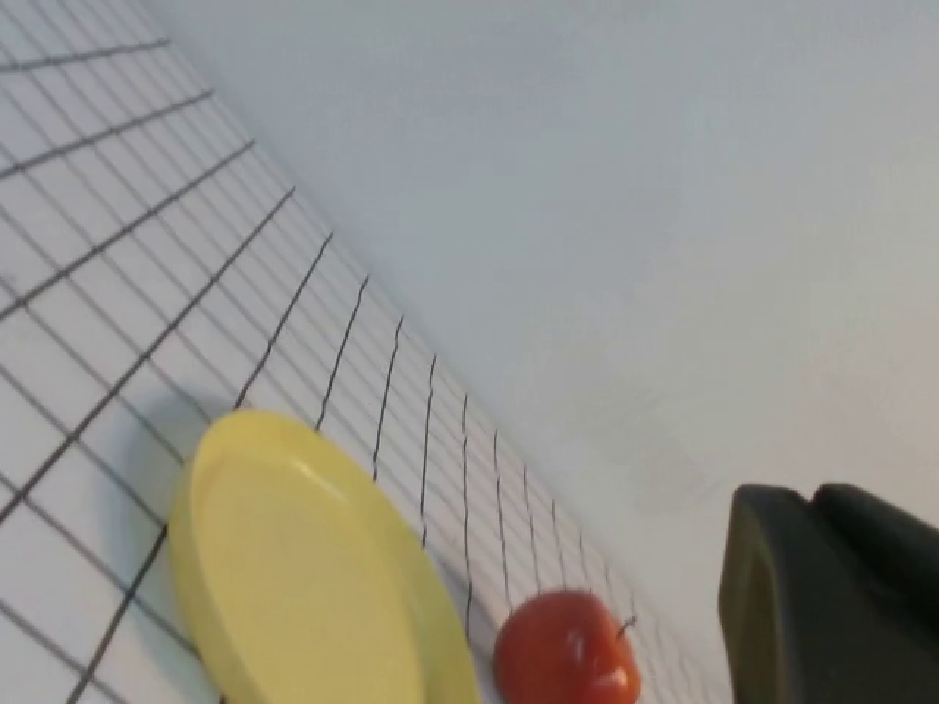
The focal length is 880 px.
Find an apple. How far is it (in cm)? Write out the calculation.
Location: (562, 646)
Edges: (495, 647), (630, 647)
Size in the image = 630 − 495 = 135 px
Real size ≈ 7.2 cm
Depth = focal length × real size ÷ size in the image = 880 × 7.2 ÷ 135 = 46.9 cm
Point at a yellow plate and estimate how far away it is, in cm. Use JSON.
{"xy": [314, 600], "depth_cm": 37.7}
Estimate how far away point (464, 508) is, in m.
0.616
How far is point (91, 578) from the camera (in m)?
0.284
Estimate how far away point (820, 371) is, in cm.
80.2
